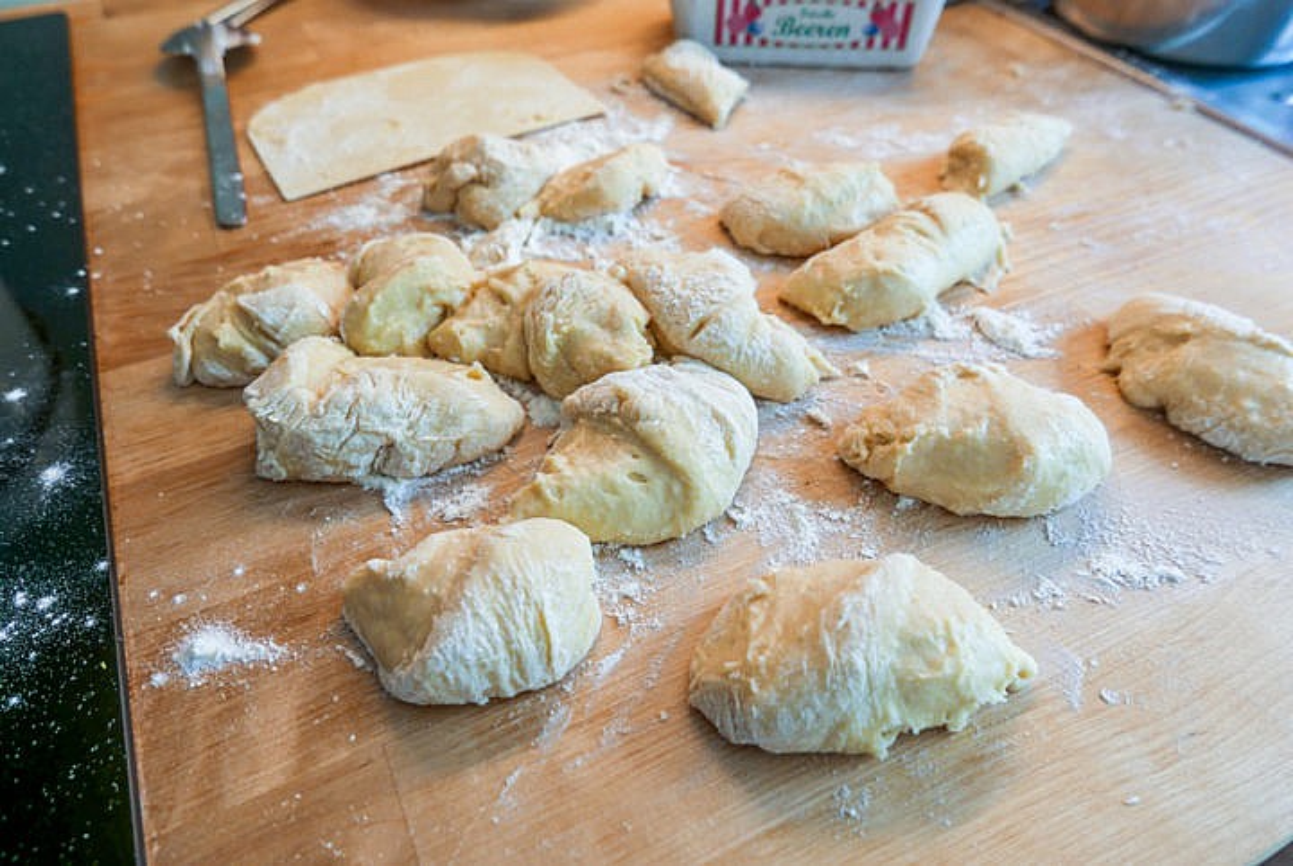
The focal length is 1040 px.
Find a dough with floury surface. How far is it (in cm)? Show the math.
Location: (852, 658)
Edges: (694, 672), (1028, 654)
Size in the image = sqrt((1028 - 694)**2 + (672 - 654)**2) = 334 px
True size ~ 10.0 cm
Distance = focal length * true size / size in the image = 1040 * 10.0 / 334 = 31.1 cm
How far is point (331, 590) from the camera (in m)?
0.349
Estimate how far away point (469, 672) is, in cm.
31.4
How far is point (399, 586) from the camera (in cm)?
32.2
